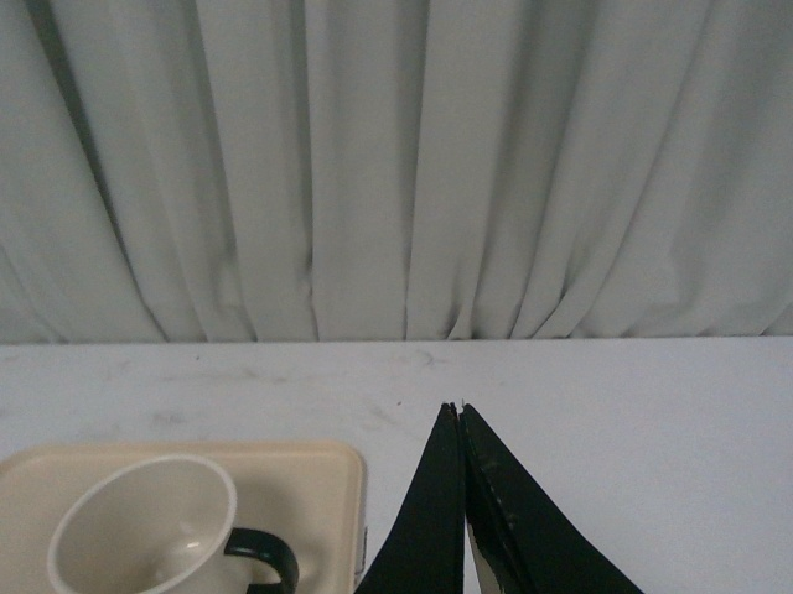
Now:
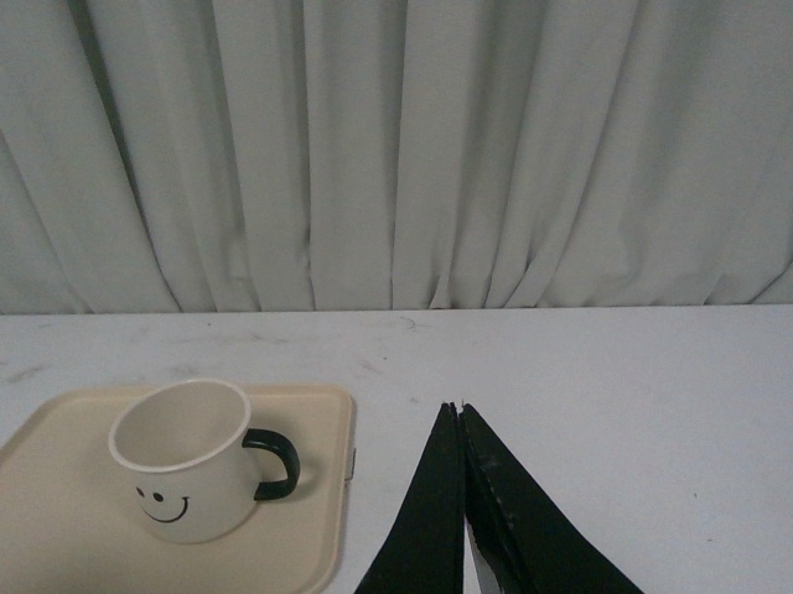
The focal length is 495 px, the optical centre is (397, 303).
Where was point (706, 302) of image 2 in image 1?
[764, 333]
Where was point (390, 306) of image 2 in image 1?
[404, 337]
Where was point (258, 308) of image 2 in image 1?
[253, 338]
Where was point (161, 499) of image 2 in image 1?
out of view
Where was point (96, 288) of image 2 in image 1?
[68, 317]
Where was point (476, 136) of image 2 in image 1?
[509, 146]
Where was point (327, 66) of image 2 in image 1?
[333, 62]
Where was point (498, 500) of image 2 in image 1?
on the gripper
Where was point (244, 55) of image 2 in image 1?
[232, 48]
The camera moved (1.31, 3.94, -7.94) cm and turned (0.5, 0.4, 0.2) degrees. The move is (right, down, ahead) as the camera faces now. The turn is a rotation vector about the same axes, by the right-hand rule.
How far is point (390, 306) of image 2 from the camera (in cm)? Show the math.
In image 1: (404, 337)
Lens distortion: small
Without the rotation = (404, 337) rotated by (-0.5, -0.4, -0.2) degrees = (401, 341)
Shift in y = 341 - 306 = 35 px
Pixels from centre = 341 - 303 = 38 px
Depth = (focal length × move down - pixels from centre × move ahead) / shift = (495 × 3.94 - 38 × (-7.94)) / 35 = (1950.3 - (-301.72)) / 35 = 2252.02 / 35 = 64.3 cm
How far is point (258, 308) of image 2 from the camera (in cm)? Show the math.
In image 1: (253, 338)
Lens distortion: small
Without the rotation = (253, 338) rotated by (-0.5, -0.4, -0.2) degrees = (249, 343)
Shift in y = 343 - 308 = 35 px
Pixels from centre = 343 - 303 = 40 px
Depth = (focal length × move down - pixels from centre × move ahead) / shift = (495 × 3.94 - 40 × (-7.94)) / 35 = (1950.3 - (-317.6)) / 35 = 2267.9 / 35 = 64.8 cm
